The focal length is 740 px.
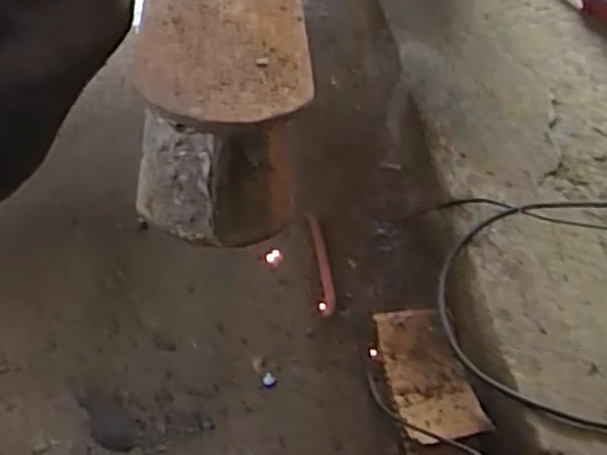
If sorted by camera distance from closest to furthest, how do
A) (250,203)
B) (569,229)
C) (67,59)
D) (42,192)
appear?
(67,59) < (250,203) < (569,229) < (42,192)

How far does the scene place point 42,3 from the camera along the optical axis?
0.20m

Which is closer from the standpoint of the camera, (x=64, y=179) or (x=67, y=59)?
(x=67, y=59)

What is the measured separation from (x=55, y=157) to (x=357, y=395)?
1.700 ft

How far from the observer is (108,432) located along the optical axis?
72.4 cm

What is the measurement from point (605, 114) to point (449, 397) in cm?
45.5

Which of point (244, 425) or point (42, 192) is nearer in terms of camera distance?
point (244, 425)

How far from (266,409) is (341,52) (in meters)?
0.67

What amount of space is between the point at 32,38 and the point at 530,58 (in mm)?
963

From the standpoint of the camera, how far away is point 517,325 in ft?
2.39

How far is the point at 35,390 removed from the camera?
0.75 m

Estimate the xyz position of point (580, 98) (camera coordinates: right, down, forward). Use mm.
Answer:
(365, -170, 999)

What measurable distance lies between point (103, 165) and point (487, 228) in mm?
507

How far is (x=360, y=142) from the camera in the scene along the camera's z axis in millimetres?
1036

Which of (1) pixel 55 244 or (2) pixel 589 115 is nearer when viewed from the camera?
(1) pixel 55 244

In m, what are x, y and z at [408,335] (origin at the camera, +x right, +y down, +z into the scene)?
(0.113, 0.117, 0.810)

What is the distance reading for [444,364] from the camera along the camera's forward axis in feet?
2.61

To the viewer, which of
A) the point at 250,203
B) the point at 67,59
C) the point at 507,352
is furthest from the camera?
the point at 507,352

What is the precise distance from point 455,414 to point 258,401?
0.20m

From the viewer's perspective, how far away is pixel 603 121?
965 millimetres

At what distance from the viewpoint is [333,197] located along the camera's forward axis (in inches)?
38.64

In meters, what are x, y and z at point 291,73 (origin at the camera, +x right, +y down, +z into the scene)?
(-0.009, -0.110, 0.529)

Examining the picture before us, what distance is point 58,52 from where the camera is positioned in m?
0.19
